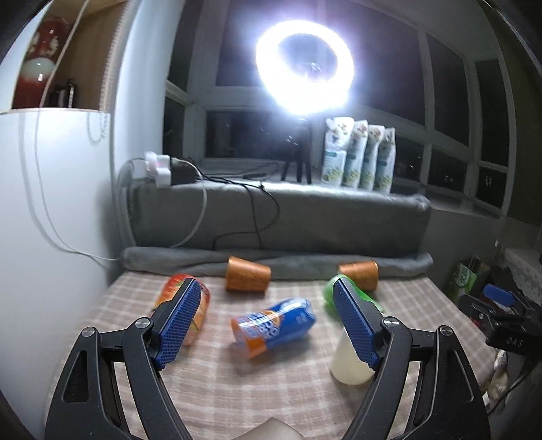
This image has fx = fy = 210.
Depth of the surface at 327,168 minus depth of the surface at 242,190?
6.9 in

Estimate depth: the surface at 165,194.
16.7 in

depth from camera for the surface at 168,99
29.1 in

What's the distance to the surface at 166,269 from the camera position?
16.6 in

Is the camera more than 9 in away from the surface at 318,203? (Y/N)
Y

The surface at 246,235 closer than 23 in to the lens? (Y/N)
Y

